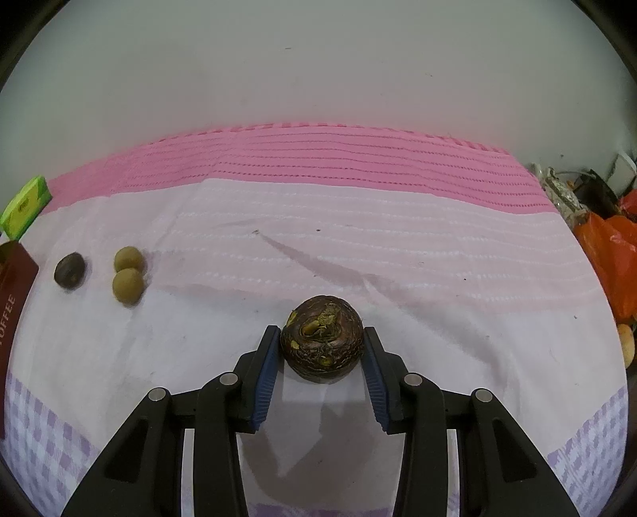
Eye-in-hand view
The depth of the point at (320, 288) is fourteen centimetres.
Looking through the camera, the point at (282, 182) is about twenty-one centimetres away.
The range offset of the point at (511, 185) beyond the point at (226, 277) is nine centimetres.
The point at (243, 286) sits fourteen centimetres from the camera.
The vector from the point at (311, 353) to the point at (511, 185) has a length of thirty-three centimetres.
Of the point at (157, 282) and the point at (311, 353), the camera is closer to the point at (311, 353).
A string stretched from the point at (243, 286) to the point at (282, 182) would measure eleven centimetres.
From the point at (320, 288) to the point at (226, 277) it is six centimetres.
